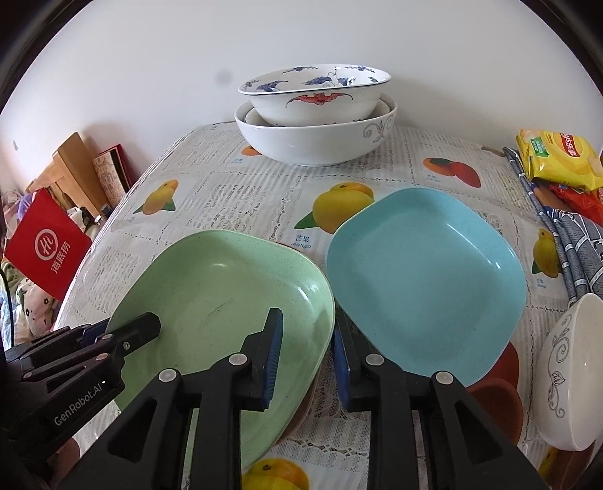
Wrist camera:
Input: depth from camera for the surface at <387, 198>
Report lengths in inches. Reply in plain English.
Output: The estimated depth of the surface at <387, 198> from the camera is 6.9 in.
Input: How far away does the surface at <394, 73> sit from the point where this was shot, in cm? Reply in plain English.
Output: The surface at <394, 73> has a depth from the camera of 25.8 cm.
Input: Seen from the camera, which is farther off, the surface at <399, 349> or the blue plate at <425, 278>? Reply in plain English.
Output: Between the surface at <399, 349> and the blue plate at <425, 278>, the object deeper in the scene is the blue plate at <425, 278>.
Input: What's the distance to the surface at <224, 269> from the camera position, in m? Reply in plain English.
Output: The camera sees the surface at <224, 269> at a depth of 0.171 m.
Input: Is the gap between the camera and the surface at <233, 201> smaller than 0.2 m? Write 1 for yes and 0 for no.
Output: 0
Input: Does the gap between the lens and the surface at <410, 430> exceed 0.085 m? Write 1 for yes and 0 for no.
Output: 0
